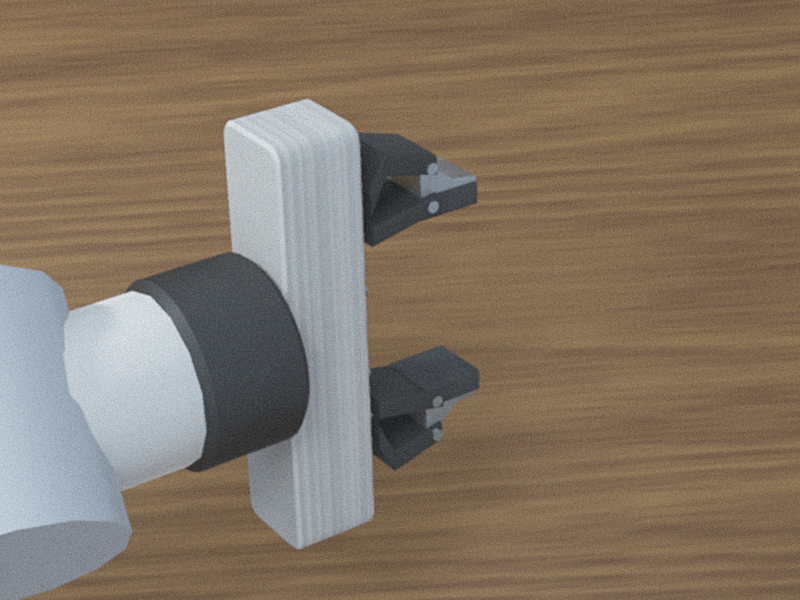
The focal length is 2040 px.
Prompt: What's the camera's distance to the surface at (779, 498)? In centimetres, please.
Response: Around 92.3 cm.

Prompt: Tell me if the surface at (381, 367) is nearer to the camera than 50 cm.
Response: No

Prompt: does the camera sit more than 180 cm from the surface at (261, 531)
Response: No

